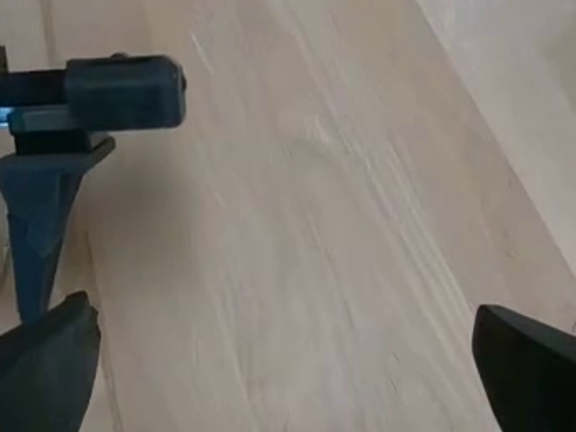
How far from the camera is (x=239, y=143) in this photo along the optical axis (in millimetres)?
244

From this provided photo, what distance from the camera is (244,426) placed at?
0.621ft

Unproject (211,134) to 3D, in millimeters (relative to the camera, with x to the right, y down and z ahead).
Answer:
(-36, -37, 245)

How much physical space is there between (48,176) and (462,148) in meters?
0.178

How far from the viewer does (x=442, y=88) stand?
266 mm

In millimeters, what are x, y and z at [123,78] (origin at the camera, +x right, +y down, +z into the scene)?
(-49, -41, 156)

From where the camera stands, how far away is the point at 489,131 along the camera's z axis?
256mm

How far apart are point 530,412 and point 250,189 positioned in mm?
159

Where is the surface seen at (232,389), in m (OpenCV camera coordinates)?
(-0.021, 0.064, 0.195)

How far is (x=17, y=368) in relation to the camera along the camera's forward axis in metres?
0.070

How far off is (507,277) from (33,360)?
7.68 inches

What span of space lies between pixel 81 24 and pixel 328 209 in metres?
0.162

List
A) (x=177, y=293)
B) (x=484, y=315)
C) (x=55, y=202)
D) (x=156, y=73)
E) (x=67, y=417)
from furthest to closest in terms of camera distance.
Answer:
(x=177, y=293) > (x=55, y=202) > (x=156, y=73) > (x=484, y=315) > (x=67, y=417)

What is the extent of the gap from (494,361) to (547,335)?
0.013 m

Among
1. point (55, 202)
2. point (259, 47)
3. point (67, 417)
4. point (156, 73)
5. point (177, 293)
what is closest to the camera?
point (67, 417)

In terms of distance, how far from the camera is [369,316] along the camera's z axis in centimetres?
21.2

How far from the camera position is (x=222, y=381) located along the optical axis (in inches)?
7.71

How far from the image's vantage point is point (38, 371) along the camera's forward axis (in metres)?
0.075

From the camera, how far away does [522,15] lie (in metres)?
0.293

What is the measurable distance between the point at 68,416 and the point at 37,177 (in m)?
0.103

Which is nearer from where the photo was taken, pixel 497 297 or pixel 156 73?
pixel 156 73

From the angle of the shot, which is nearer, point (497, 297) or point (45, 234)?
point (45, 234)
